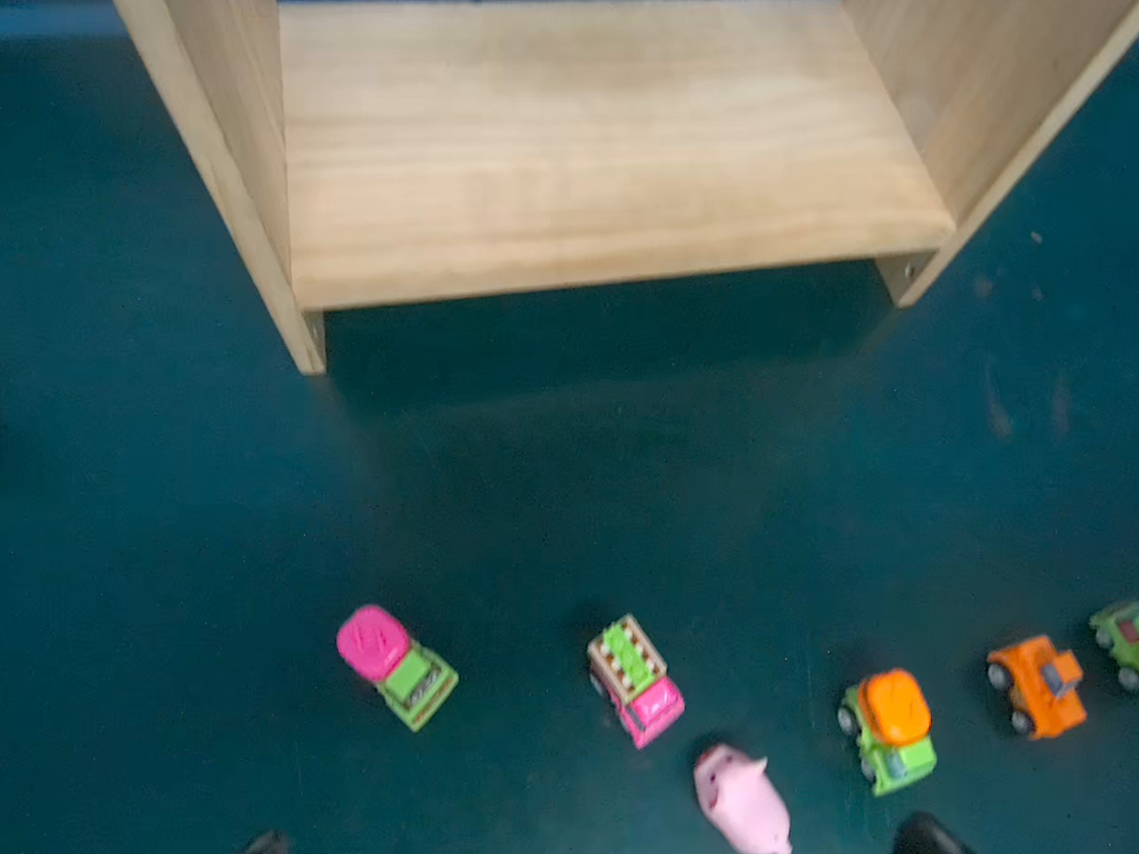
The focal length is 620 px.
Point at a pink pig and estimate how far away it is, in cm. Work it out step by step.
Location: (739, 800)
Endpoints: (709, 820), (776, 792)
Size in the image = sqrt((776 - 709)**2 + (820 - 792)**2) = 73 px
Actual size ~ 3.3 cm
Distance = focal length * actual size / size in the image = 620 * 3.3 / 73 = 28.0 cm
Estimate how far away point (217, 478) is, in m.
0.323
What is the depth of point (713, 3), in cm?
41.3
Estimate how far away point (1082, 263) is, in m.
0.465
